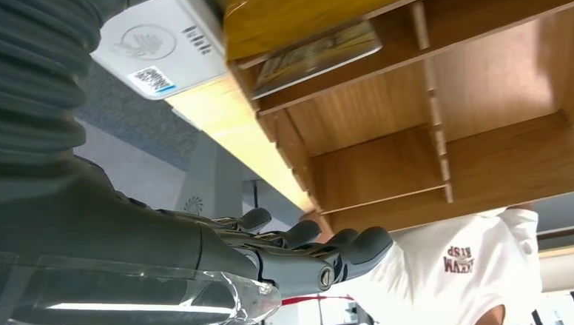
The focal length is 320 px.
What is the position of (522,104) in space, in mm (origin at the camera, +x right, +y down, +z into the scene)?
(187, -46, 245)

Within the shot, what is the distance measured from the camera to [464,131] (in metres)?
0.264

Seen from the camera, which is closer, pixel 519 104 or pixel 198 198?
pixel 519 104

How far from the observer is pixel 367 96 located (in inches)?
9.89

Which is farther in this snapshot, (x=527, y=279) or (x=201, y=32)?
(x=527, y=279)

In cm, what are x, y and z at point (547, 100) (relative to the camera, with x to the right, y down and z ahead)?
(20.4, -4.9, 24.1)

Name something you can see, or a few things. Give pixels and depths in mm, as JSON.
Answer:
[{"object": "card reader", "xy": [161, 46], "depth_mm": 218}]

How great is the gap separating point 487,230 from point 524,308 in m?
0.226

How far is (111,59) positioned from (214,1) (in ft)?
0.275

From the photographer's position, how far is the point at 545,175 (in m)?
0.232

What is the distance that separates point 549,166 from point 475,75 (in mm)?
90

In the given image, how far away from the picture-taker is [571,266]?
215.5 centimetres

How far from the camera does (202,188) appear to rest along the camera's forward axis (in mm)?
1276

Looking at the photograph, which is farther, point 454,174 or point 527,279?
point 527,279

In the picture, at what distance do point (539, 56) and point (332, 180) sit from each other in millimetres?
177

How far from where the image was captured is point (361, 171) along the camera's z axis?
0.886 ft

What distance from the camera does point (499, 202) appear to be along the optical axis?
0.236 meters

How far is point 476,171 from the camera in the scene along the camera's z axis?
0.826 feet
